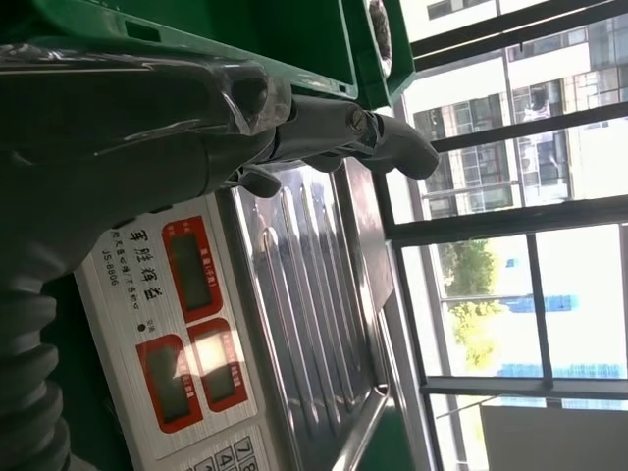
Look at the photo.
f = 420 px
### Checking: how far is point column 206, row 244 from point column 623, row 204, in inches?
approximately 118.7 in

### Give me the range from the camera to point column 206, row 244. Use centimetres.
approximately 27.2 cm

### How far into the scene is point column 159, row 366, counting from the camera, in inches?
approximately 10.4 in

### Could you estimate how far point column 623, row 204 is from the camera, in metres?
approximately 2.542 m

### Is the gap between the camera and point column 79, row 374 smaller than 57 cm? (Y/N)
Y

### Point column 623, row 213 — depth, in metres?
approximately 2.547 m

